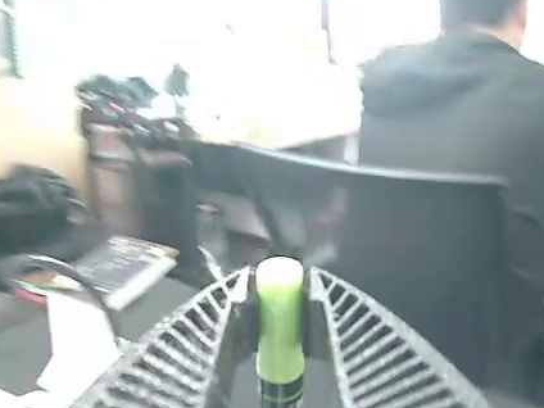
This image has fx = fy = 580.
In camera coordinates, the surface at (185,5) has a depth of 3154 mm.
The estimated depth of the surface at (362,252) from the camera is 837 mm.
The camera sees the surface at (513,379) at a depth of 777 mm.
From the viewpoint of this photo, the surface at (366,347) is 100 mm away.
